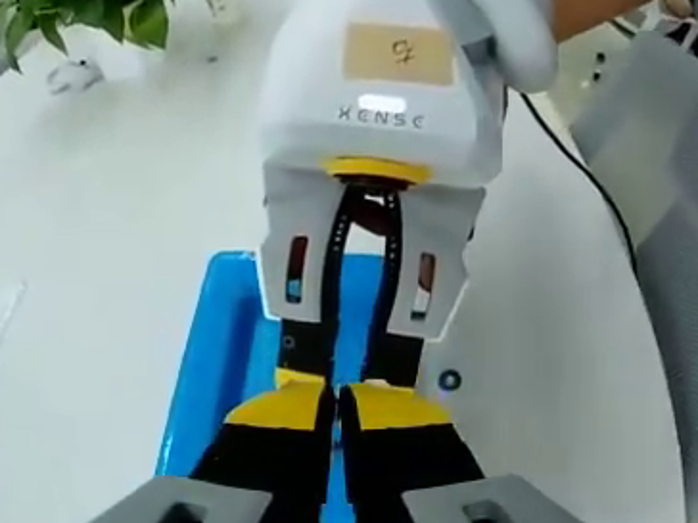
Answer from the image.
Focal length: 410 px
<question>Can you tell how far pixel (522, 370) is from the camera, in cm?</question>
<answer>The camera is 25.8 centimetres from pixel (522, 370).</answer>
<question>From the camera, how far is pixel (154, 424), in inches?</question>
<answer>Approximately 9.6 inches.</answer>
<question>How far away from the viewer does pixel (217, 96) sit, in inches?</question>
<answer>18.8 inches or so.</answer>
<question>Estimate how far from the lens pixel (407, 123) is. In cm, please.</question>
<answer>About 8.5 centimetres.</answer>
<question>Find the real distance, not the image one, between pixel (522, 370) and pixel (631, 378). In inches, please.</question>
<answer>Around 3.7 inches.</answer>
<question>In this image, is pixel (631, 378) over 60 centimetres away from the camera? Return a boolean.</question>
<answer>False</answer>
